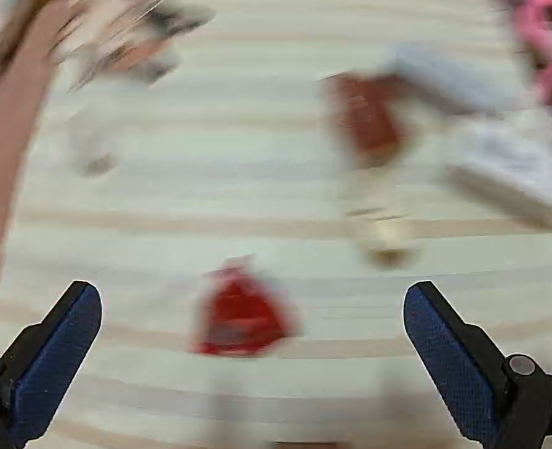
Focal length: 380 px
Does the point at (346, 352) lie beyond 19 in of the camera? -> no
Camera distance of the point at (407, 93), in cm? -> 28.8
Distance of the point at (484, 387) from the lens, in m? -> 0.069
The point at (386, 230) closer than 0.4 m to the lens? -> yes
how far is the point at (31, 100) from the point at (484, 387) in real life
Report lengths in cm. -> 40.0
